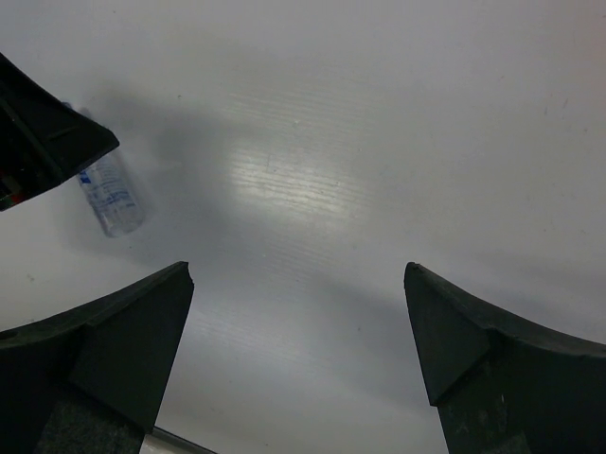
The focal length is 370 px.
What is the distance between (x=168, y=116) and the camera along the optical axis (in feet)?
1.051

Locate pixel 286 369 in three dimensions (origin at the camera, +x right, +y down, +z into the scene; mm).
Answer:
(-20, 114, 292)

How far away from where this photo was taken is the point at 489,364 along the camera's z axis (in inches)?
3.04

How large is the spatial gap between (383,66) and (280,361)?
243 mm

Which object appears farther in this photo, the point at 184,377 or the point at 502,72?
the point at 184,377

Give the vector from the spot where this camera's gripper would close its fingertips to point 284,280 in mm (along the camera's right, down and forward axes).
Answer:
(-15, 25, 145)

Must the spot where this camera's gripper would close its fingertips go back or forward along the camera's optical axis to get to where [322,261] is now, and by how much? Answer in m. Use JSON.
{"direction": "forward", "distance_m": 0.139}

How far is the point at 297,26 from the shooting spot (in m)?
0.298

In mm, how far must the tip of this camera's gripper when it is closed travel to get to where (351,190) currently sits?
148

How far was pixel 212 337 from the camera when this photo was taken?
30.6 centimetres

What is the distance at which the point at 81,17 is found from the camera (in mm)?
343

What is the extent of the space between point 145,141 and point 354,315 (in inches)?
9.13

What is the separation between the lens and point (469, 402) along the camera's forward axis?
8.7 centimetres

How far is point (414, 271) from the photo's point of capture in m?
0.136

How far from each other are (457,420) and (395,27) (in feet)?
0.905

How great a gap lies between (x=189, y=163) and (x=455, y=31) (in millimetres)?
233

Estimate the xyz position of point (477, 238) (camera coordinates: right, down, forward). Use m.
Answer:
(0.119, 0.010, 0.265)

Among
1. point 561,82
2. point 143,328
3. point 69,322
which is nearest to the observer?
point 69,322

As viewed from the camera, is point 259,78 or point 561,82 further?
point 259,78

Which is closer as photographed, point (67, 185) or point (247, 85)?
point (247, 85)

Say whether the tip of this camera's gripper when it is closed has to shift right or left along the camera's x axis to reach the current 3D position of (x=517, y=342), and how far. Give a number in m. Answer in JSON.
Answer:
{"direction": "right", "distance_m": 0.045}

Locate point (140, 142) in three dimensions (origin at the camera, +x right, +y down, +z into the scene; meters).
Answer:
(-0.150, -0.072, 0.325)

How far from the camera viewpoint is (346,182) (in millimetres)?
286

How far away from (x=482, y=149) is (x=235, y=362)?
25.1 cm

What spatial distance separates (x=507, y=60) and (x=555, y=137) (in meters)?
0.065

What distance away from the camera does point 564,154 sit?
0.835 ft

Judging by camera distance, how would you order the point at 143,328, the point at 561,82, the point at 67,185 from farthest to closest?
the point at 67,185, the point at 561,82, the point at 143,328
